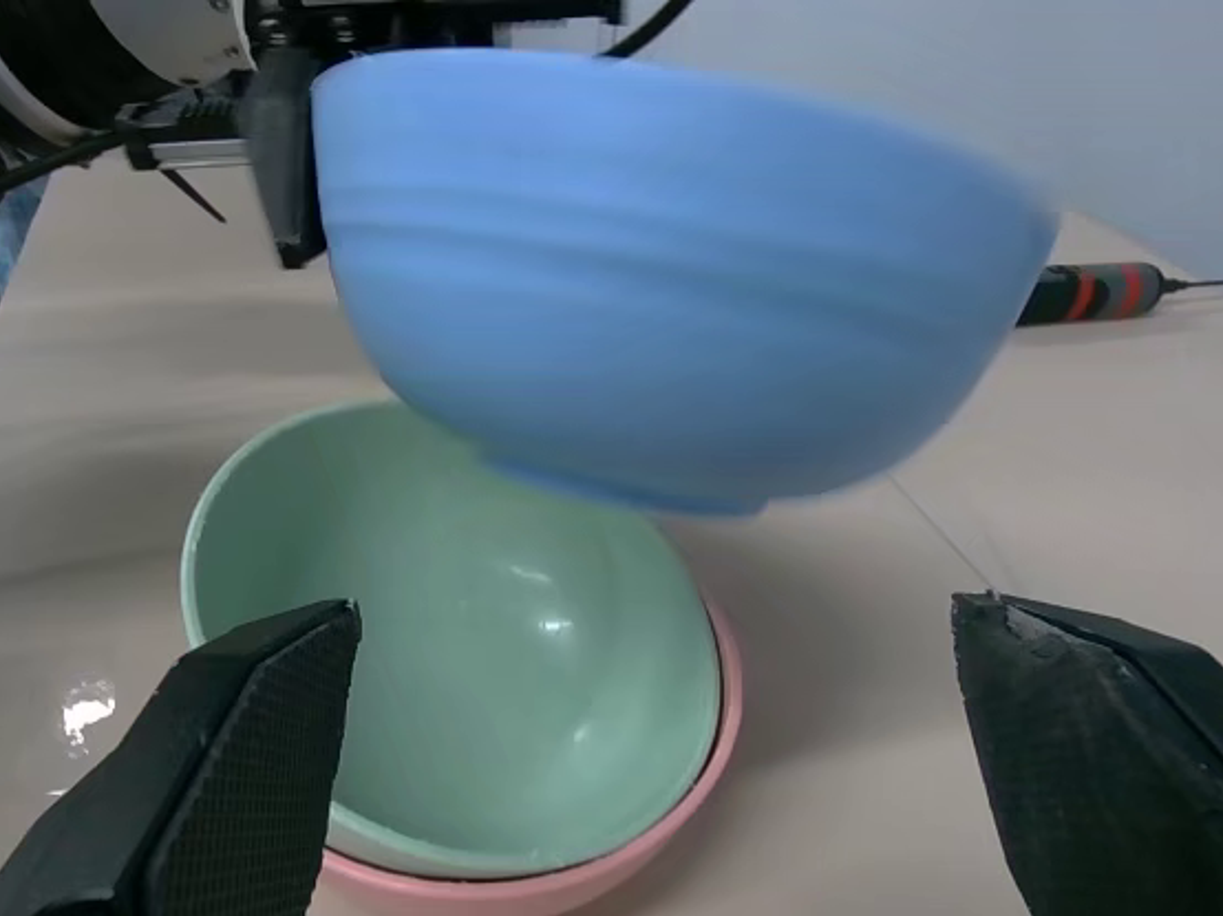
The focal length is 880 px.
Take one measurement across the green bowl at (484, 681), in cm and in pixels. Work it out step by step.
Actual size ≈ 12.4 cm
Endpoints: (185, 543), (694, 778)
Size in pixels = √((694 - 185)² + (778 - 543)²) = 561 px
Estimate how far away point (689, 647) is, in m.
0.234
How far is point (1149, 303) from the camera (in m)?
0.546
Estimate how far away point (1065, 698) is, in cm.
7.7
